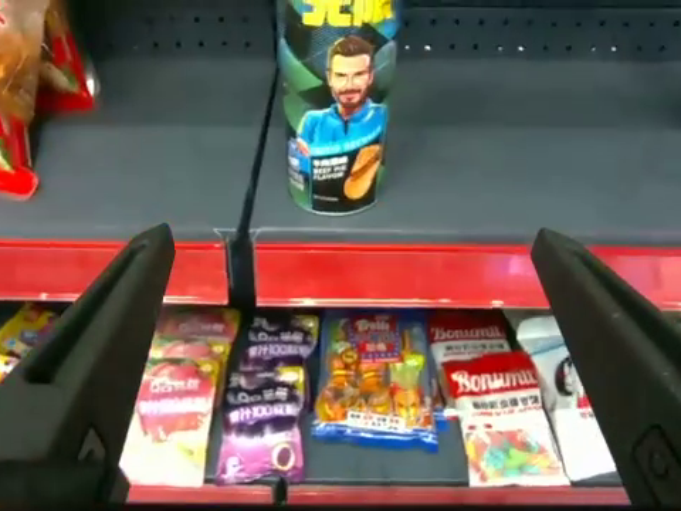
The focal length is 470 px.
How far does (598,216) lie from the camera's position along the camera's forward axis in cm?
30.6

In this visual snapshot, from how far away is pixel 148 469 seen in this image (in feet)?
1.832

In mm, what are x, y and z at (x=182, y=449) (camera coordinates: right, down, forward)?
(-198, 243, 569)

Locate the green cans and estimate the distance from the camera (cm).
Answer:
(336, 115), 25.3 cm

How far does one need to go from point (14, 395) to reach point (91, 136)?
0.349 m

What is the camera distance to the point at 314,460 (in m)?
0.576

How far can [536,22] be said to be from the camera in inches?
19.00

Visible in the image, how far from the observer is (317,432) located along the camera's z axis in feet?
1.911

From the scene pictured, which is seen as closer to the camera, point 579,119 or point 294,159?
point 294,159

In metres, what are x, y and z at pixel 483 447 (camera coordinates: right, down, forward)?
(0.180, 0.243, 0.590)

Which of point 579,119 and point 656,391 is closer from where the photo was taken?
point 656,391

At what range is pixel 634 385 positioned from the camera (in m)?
0.088

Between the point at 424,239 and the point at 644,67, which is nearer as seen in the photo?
the point at 424,239

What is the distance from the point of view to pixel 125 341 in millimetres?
94

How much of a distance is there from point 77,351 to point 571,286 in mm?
106

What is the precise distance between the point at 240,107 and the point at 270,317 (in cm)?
38.4

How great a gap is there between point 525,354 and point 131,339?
64.8 cm

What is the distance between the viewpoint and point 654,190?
32.9 centimetres
